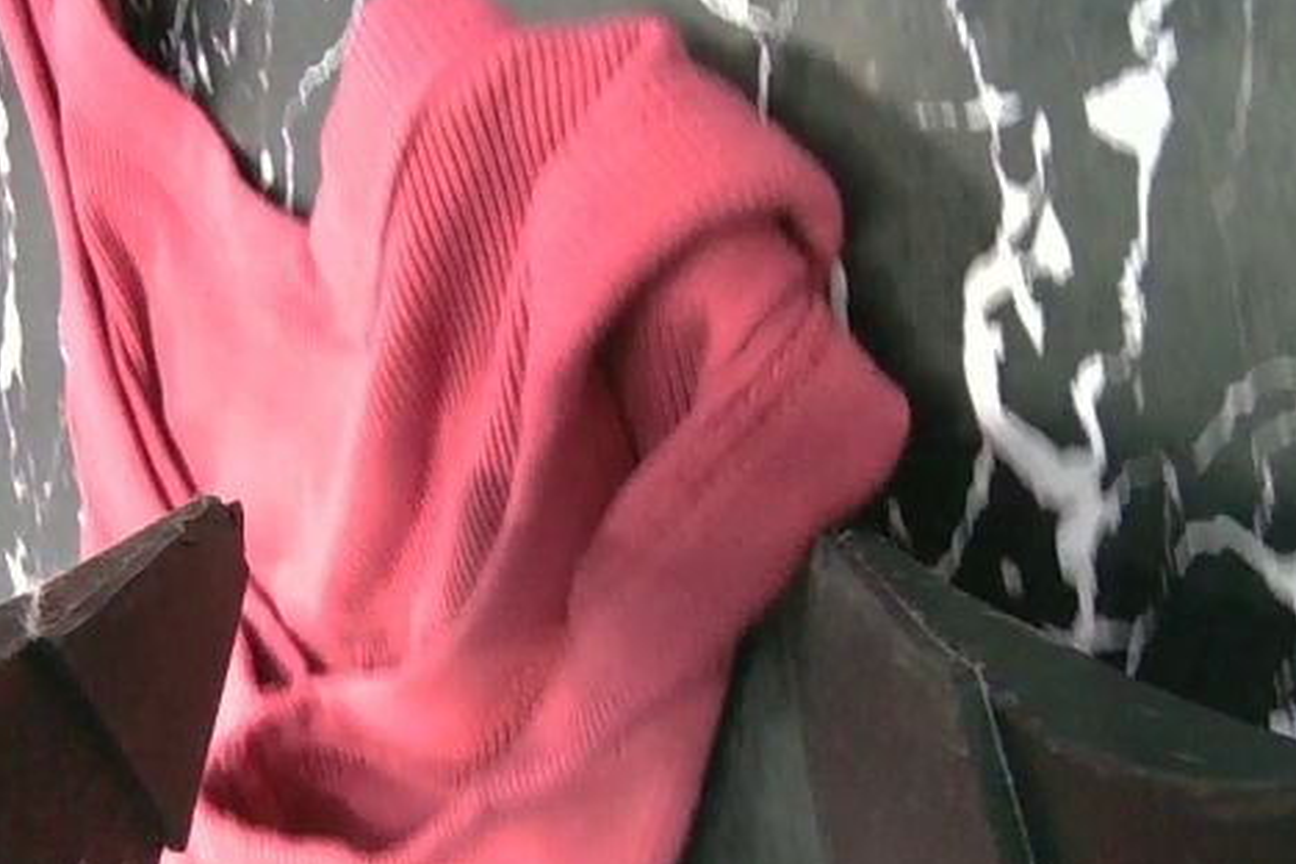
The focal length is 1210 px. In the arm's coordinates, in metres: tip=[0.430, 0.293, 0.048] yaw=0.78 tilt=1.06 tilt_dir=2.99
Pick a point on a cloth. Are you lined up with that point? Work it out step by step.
Cloth: pixel (535, 411)
Spot straight below the gripper: (509, 524)
Offset right in the picture ≈ 0.006 m
Offset up in the picture ≈ 0.015 m
Picture right, in the arm's axes = (cos(yaw), sin(yaw)) = (cos(0.78), sin(0.78)) = (0.711, 0.703)
Picture up, in the arm's axes = (-sin(yaw), cos(yaw)) = (-0.703, 0.711)
Move = offset right · picture right + offset up · picture up = 0.006 · (0.711, 0.703) + 0.015 · (-0.703, 0.711) = (-0.006, 0.015) m
Goal = tip + move = (0.430, 0.293) + (-0.006, 0.015) = (0.424, 0.308) m
Distance to move = √((-0.006)² + 0.015²) = 0.016 m
Lined up (within 0.02 m)? 0.016 < 0.02, so yes
